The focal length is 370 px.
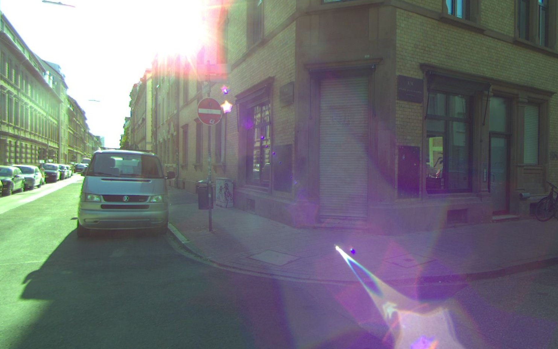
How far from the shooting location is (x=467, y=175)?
31.7ft

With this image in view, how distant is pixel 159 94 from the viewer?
3284 centimetres

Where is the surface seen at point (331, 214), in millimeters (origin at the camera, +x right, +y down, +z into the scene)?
(1184, 861, 8448)

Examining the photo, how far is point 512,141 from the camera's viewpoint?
10.4 meters

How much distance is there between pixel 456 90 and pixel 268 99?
5.16 meters

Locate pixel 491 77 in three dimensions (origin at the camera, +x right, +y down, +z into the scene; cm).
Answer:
(556, -243, 959)

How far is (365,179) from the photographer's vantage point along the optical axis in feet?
26.5

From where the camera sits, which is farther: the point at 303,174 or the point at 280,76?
the point at 280,76

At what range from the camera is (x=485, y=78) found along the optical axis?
363 inches

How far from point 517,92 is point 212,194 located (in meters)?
10.9

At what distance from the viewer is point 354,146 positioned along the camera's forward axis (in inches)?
323

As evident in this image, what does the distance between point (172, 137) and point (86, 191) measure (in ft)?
56.6

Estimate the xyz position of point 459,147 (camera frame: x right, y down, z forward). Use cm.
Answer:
(490, -70, 997)

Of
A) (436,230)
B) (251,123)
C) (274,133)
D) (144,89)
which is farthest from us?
(144,89)

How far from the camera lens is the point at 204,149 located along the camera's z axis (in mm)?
16830

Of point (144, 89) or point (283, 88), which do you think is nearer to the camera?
point (283, 88)

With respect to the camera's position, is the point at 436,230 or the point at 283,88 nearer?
the point at 436,230

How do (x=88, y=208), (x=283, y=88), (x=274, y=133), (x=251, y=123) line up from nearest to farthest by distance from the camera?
(x=88, y=208), (x=283, y=88), (x=274, y=133), (x=251, y=123)

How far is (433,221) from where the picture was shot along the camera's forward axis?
8.59 meters

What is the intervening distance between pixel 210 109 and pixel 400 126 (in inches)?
165

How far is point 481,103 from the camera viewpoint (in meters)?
9.52

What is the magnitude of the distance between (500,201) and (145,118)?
146 ft

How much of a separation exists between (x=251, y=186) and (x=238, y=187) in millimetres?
951
